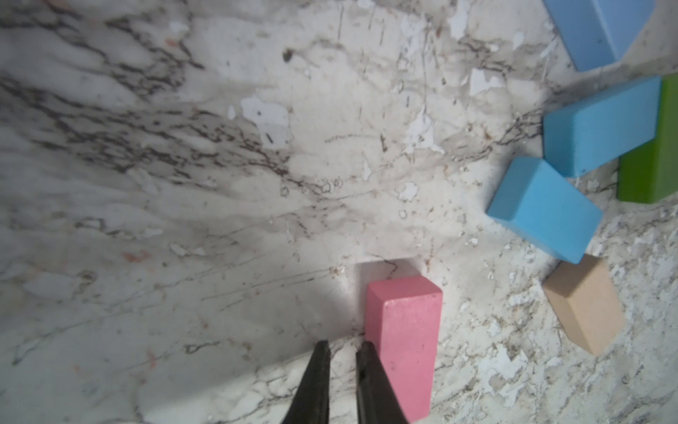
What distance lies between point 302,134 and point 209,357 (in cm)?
8.6

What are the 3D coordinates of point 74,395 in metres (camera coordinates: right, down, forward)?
(-0.090, 0.057, 0.080)

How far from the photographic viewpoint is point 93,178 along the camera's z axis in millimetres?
70

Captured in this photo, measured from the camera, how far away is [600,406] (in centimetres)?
19.9

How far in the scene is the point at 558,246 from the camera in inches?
4.64

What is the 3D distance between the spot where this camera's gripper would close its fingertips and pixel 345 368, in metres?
0.023

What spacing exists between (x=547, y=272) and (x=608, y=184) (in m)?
0.062

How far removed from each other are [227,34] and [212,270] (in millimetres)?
72

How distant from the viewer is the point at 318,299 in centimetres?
10.0

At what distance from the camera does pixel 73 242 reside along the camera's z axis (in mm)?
72

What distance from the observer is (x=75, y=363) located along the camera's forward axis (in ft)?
0.256

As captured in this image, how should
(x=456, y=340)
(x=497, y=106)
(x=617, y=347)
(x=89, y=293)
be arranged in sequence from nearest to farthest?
(x=89, y=293) < (x=497, y=106) < (x=456, y=340) < (x=617, y=347)

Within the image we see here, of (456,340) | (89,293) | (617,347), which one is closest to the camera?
(89,293)

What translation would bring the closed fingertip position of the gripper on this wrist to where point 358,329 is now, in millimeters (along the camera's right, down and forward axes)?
(8, -2, 13)

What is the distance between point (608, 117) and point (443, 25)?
8.9cm

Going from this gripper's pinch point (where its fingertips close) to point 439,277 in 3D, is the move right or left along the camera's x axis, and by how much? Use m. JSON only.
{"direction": "right", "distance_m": 0.048}

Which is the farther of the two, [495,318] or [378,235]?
[495,318]

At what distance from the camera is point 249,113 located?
0.257 ft

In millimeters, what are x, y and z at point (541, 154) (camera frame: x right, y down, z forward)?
(102, -29, 121)

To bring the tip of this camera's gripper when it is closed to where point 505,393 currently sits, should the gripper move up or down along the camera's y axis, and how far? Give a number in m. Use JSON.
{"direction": "down", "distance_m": 0.057}

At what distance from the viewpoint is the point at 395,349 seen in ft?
0.312

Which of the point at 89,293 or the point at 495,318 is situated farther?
the point at 495,318

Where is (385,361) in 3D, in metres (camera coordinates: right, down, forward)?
(0.018, 0.054, 0.095)

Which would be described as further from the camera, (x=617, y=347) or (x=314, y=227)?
(x=617, y=347)

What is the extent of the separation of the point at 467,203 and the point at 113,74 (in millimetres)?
136

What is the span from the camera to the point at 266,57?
7.7 centimetres

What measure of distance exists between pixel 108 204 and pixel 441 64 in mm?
125
